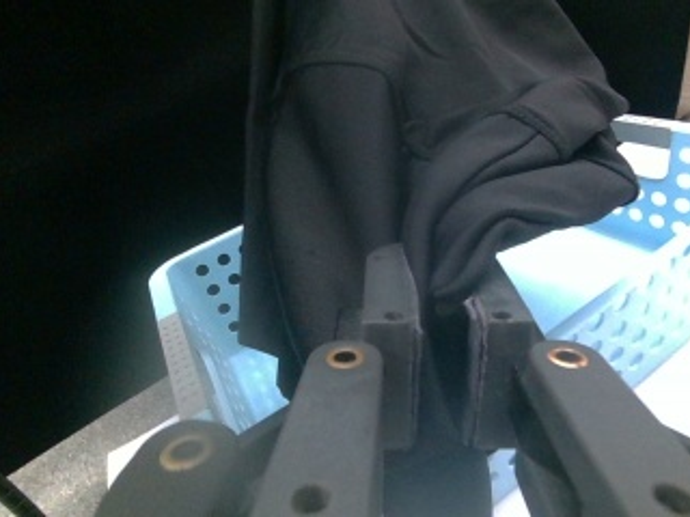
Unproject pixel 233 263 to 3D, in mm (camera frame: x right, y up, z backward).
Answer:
(-73, -4, -320)

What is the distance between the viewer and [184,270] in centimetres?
30.9

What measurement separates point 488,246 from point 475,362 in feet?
0.084

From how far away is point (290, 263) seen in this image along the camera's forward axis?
130mm

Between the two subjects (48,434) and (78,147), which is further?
(48,434)

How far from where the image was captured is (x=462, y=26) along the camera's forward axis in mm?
123

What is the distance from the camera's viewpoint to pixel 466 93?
0.391 ft

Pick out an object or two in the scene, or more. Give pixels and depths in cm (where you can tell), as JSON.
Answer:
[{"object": "garment", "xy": [436, 162], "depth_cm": 11.1}, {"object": "basket", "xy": [684, 216]}]

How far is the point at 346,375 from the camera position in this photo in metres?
0.067

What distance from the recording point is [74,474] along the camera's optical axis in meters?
1.338

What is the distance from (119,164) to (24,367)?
1.683 ft

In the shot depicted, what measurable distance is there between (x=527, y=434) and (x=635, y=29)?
1.146 metres

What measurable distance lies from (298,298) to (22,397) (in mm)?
1251

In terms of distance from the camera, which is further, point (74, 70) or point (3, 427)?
point (3, 427)

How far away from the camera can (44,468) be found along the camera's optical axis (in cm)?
139.6

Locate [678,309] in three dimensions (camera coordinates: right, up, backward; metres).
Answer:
(0.153, -0.023, -0.202)

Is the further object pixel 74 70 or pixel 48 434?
pixel 48 434

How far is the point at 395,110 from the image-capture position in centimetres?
12.4
